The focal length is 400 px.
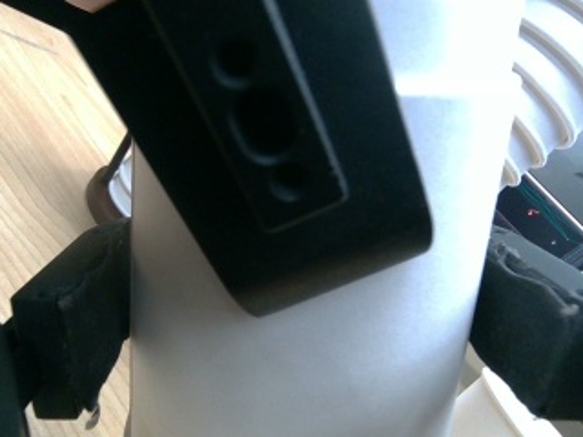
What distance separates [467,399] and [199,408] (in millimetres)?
226

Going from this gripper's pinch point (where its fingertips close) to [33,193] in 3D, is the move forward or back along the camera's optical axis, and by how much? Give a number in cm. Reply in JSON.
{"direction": "forward", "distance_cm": 11.6}

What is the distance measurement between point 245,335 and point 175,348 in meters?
0.014

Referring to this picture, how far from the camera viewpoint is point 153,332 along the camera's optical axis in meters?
0.068

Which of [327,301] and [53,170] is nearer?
[327,301]

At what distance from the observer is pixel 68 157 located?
28.5cm

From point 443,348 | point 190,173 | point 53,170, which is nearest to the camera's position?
point 190,173

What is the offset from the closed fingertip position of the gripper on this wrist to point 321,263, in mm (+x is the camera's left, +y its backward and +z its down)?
(-4, 61, -1)

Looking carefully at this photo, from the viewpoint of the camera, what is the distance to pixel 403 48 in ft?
0.167

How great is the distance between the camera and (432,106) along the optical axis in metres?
0.052

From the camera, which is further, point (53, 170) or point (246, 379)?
point (53, 170)

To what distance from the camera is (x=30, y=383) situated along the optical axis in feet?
0.194

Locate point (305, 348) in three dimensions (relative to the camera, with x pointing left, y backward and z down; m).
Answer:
(-0.002, -0.061, 0.020)

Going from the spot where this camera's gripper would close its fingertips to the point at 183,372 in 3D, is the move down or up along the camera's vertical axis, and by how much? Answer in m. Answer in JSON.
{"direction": "down", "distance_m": 0.019}

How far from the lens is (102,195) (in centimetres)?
25.9

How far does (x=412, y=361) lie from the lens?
0.066 m

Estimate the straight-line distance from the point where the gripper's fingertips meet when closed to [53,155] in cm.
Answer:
24.1

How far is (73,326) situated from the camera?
6.0 cm

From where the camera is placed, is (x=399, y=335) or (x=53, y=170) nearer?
(x=399, y=335)

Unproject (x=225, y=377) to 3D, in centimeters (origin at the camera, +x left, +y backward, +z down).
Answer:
(1.1, -6.3, 2.6)

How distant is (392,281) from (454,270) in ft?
0.038

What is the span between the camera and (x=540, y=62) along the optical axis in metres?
0.183

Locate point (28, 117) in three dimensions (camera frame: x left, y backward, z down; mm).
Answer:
(200, -284, -77)

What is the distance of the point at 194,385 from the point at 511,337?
57 millimetres

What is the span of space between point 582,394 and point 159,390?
0.072 metres

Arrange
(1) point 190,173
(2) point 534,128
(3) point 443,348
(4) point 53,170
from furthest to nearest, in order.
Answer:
(4) point 53,170 → (2) point 534,128 → (3) point 443,348 → (1) point 190,173

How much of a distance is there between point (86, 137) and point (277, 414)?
332mm
